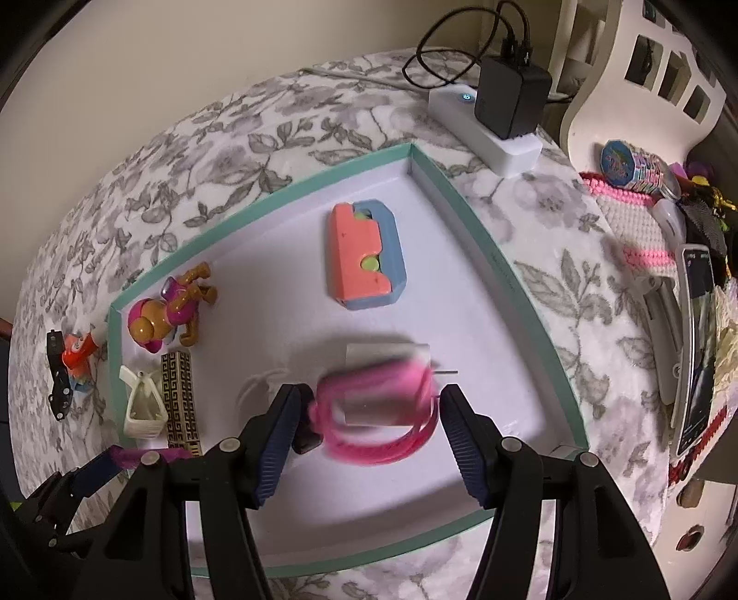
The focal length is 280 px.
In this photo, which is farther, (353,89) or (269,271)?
(353,89)

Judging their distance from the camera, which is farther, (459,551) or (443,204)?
(443,204)

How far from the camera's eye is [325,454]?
15.1cm

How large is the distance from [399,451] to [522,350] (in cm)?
9.8

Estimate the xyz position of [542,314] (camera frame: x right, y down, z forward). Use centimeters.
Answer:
(11.4, -0.2, 15.9)

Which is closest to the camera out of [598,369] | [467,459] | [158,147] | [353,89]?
[467,459]

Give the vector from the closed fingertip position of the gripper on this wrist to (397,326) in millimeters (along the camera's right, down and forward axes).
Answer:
(17, -31, 39)

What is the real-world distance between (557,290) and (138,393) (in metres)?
0.305

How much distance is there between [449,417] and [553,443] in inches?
3.81

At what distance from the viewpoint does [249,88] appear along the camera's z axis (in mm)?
300

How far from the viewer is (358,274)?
158 mm

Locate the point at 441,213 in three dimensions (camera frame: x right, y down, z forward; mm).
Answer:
(52, -73, 185)

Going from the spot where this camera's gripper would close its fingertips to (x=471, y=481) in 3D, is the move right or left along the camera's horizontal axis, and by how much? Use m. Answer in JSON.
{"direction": "right", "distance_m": 0.031}

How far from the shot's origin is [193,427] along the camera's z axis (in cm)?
15.8

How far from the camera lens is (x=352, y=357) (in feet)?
0.454

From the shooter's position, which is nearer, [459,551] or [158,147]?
[459,551]

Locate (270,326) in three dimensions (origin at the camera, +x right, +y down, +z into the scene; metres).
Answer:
(-0.064, 0.006, 0.178)

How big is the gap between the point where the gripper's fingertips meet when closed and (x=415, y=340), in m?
0.050

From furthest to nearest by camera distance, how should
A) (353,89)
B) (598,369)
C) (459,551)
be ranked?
(353,89) → (598,369) → (459,551)

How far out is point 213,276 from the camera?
196mm

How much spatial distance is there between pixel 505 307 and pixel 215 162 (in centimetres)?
31.2

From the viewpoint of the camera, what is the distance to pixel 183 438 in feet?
0.480

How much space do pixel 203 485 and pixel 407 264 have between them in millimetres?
161

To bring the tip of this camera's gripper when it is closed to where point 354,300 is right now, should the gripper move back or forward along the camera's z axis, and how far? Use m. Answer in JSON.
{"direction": "forward", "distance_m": 0.028}

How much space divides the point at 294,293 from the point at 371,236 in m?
0.062

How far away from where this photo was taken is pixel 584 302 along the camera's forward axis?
15.7 centimetres

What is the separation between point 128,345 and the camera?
0.185 m
